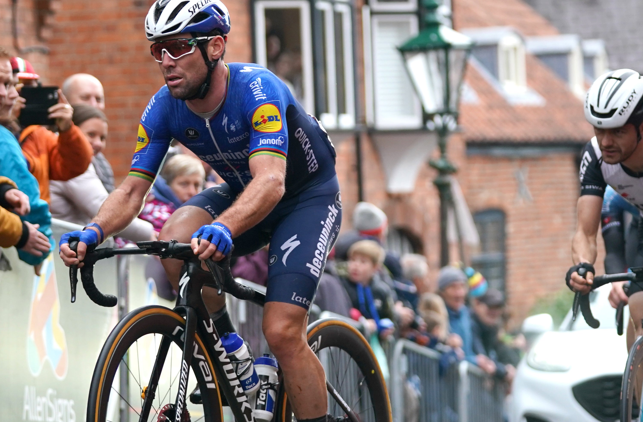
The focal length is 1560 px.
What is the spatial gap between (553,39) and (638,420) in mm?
39379

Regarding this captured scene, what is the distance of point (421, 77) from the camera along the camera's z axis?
19.0 meters

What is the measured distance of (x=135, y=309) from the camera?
23.1ft

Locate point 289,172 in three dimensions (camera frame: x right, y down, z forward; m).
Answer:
(-0.12, -0.15, 6.09)

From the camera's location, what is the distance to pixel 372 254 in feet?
39.7

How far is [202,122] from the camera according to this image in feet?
19.1

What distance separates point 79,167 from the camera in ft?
27.5

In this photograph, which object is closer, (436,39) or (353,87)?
(436,39)

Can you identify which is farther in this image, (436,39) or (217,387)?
(436,39)

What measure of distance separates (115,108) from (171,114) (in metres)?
14.1

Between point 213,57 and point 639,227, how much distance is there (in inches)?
117

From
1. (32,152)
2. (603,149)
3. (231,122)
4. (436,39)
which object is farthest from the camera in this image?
(436,39)

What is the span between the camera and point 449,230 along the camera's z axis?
84.7 feet

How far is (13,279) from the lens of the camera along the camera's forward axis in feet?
25.6

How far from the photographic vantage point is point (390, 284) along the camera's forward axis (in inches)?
529

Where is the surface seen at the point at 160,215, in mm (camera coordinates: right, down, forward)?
(-974, 24, 9450)

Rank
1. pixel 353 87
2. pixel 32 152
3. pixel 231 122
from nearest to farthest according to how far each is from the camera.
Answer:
pixel 231 122 < pixel 32 152 < pixel 353 87

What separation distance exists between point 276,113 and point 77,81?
412cm

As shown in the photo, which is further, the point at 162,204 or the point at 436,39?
the point at 436,39

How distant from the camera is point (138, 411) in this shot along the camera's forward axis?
6.04 m

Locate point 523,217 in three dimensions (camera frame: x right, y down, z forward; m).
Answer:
(5.30, 0.17, 41.37)

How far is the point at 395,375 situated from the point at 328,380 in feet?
18.3

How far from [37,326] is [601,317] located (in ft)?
15.2
